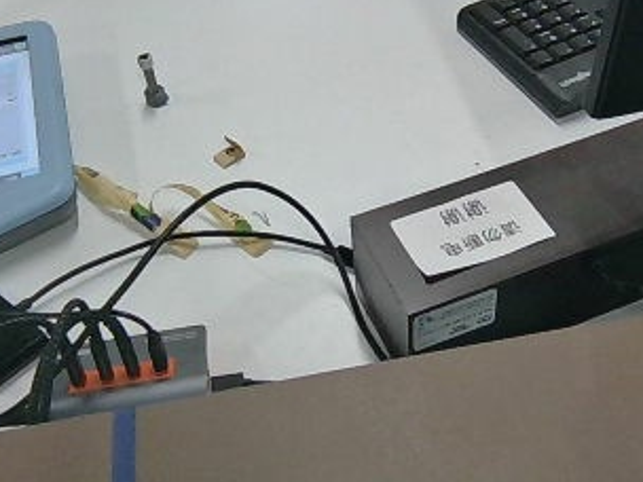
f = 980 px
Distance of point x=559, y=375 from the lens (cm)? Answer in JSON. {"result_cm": 43.0}
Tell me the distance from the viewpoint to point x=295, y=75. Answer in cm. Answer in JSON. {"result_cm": 75.8}
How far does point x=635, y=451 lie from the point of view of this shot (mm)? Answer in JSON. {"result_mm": 401}
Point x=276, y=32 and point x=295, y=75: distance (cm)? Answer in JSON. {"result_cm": 6.1}
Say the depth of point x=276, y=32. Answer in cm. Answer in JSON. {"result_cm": 80.0}
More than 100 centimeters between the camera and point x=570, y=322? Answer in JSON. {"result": false}
